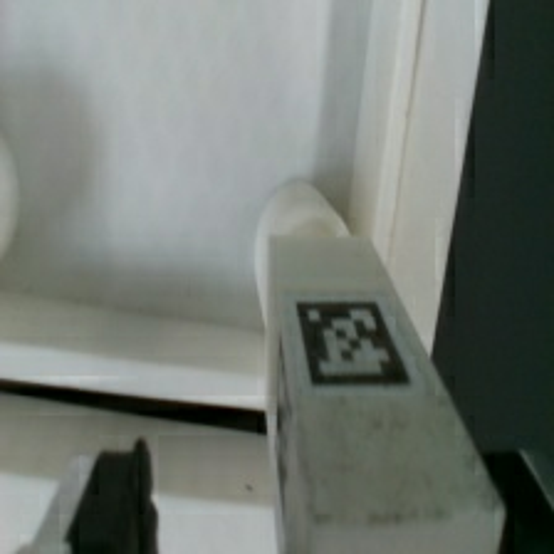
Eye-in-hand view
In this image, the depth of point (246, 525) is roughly 140 mm.
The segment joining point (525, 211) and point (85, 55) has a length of 181 mm.
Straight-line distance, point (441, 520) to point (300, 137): 104 mm.
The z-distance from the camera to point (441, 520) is 61 mm.
